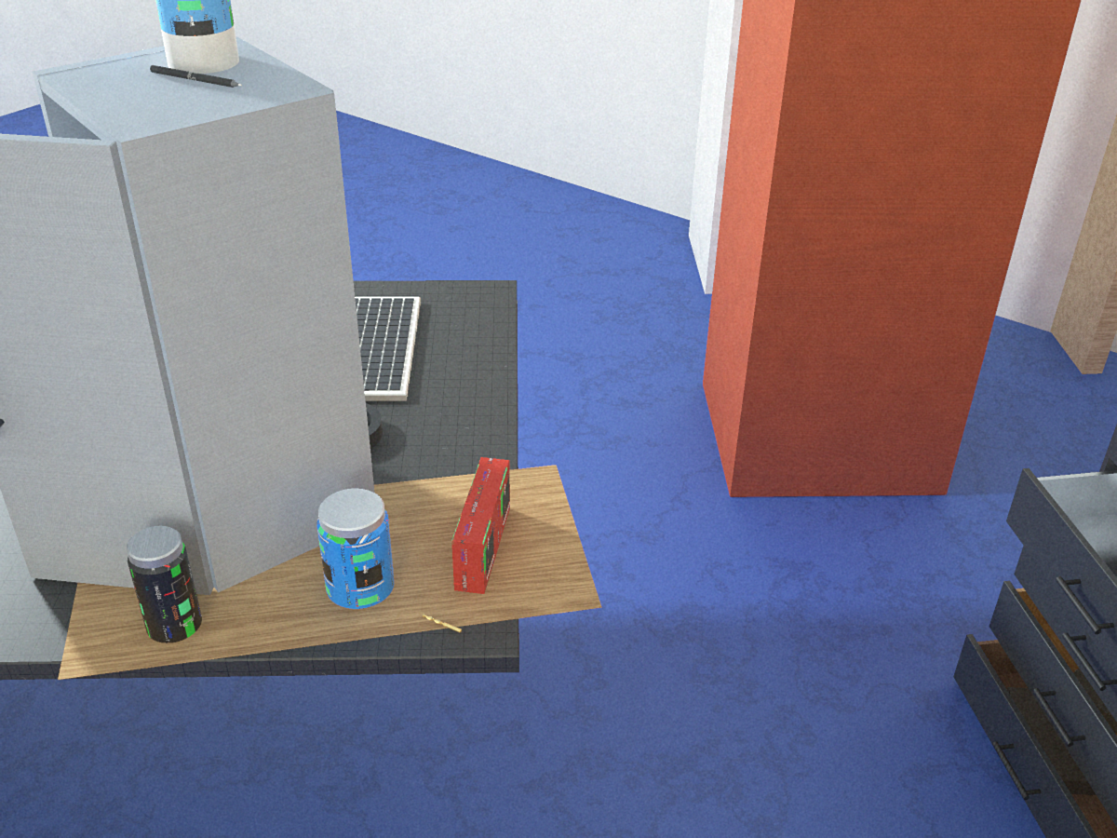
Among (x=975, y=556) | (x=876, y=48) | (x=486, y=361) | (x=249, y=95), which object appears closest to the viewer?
(x=249, y=95)

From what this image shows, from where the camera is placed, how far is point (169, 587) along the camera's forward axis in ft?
4.207

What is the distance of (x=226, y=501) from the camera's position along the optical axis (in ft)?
4.414

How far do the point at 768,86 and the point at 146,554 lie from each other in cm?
155.5

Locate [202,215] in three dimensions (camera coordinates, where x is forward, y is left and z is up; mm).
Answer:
(1155, 360, 206)

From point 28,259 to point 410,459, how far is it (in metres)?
0.618

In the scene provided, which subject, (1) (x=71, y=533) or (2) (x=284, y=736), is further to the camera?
(2) (x=284, y=736)

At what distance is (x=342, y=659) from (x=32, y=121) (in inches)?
158.85

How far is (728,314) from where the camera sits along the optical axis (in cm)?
271.1

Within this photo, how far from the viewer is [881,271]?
93.21 inches

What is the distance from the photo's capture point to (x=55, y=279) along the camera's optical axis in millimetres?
1155

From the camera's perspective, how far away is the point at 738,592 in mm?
2449

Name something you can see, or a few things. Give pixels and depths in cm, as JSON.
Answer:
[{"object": "jar", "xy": [356, 548], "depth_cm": 132.1}, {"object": "keyboard", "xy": [386, 344], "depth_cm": 184.5}]

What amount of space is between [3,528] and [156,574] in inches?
14.33

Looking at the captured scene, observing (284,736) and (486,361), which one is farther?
(284,736)

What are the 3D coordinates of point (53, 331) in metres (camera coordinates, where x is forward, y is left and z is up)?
(1.192, 0.527, 0.092)

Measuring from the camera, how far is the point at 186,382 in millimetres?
1235

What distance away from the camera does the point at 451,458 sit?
1.631 meters
